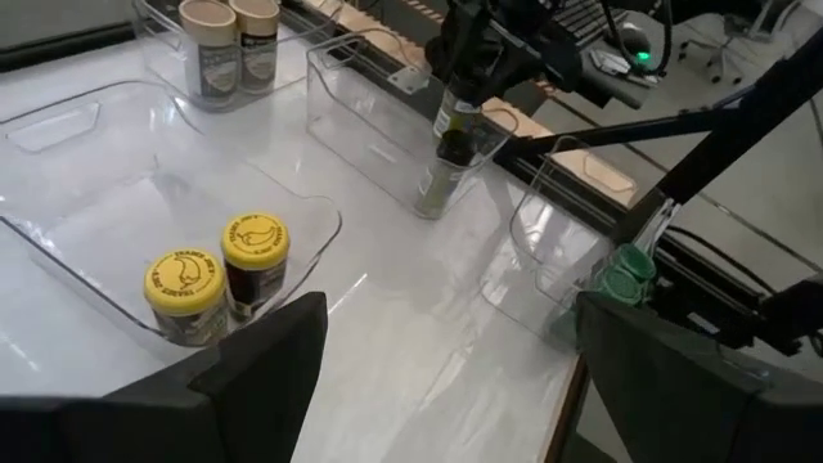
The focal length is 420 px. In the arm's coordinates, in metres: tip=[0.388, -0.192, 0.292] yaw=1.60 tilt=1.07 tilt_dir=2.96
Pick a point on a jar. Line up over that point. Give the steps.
Jar: pixel (448, 135)
Going straight down, the gripper lands: below the picture
Error right in the picture ~ 0.100 m
Error up in the picture ~ 0.342 m
Picture right, in the arm's axes = (cos(yaw), sin(yaw)) = (cos(1.60), sin(1.60)) = (-0.029, 1.000)
Picture up, in the arm's axes = (-sin(yaw), cos(yaw)) = (-1.000, -0.029)
Move = error right * picture right + error up * picture up = 0.100 * (-0.029, 1.000) + 0.342 * (-1.000, -0.029) = (-0.345, 0.090) m
New position = tip + move = (0.388, -0.192) + (-0.345, 0.090) = (0.043, -0.102) m
Distance to move = sqrt((-0.345)**2 + 0.090**2) = 0.357 m
Lined up before the move (within 0.02 m)? 0.357 >= 0.02, so no
